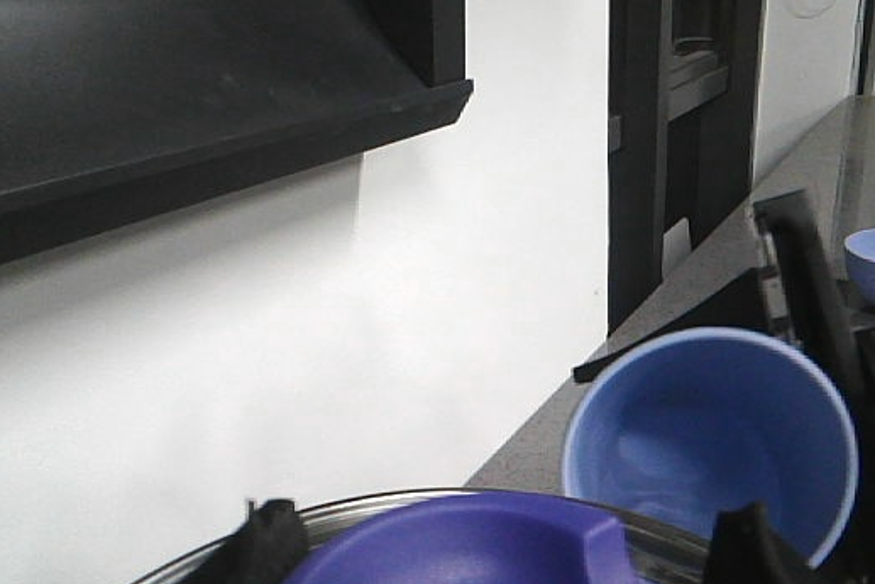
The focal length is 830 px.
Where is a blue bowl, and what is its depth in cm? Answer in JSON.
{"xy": [708, 422], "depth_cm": 28.4}
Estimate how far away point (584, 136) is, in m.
0.747
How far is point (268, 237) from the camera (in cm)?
42.0
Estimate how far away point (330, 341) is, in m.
0.478
